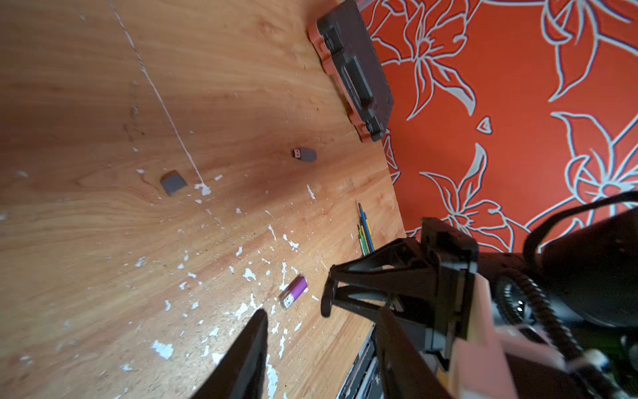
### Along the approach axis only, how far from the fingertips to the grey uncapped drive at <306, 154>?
The approach-axis offset between the TCP and the grey uncapped drive at <306, 154> is 0.304 metres.

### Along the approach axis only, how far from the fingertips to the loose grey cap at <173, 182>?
The approach-axis offset between the TCP and the loose grey cap at <173, 182> is 0.139 metres.

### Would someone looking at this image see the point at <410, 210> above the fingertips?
Yes.

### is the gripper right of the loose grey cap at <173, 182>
Yes.

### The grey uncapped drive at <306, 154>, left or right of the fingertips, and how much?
The left-right offset of the grey uncapped drive at <306, 154> with respect to the end effector is 0.027 metres to the left.

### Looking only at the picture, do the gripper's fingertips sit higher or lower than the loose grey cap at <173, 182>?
In the picture, the gripper's fingertips appear lower than the loose grey cap at <173, 182>.

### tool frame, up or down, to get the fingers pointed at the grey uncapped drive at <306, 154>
For pointing at the grey uncapped drive at <306, 154>, the required vertical shift in the gripper frame is down.

